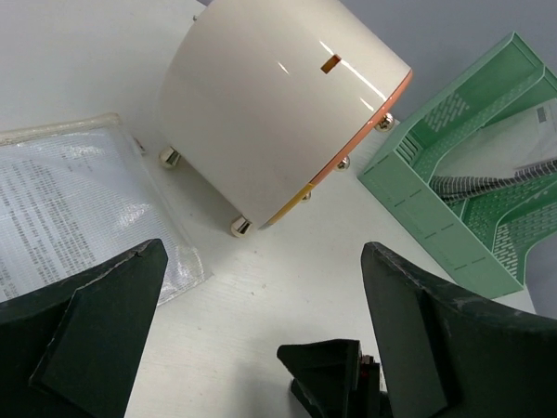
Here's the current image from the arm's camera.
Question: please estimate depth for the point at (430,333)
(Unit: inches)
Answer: about 3.3 inches

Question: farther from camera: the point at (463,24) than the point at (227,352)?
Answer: yes

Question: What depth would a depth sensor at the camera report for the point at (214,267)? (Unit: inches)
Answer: about 17.1 inches

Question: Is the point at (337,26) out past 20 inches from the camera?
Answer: no

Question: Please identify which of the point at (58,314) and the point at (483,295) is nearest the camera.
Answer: the point at (58,314)

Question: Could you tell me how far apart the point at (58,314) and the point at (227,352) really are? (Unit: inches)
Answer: about 13.5 inches

